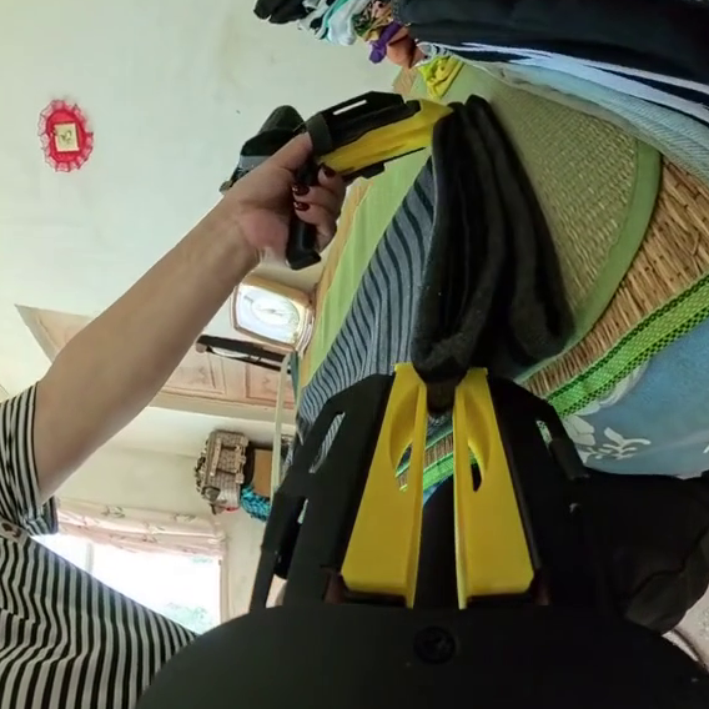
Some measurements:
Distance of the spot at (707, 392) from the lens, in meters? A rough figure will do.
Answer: The estimated depth of the spot at (707, 392) from the camera is 0.10 m.
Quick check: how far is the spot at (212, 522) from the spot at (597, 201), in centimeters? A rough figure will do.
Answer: The distance separating the spot at (212, 522) and the spot at (597, 201) is roughly 362 cm.
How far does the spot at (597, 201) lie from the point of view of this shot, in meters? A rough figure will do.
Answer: The spot at (597, 201) is at a depth of 0.14 m.
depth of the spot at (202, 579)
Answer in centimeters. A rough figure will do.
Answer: The spot at (202, 579) has a depth from the camera of 290 cm.
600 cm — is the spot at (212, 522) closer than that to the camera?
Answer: yes
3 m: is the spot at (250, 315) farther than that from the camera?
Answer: no
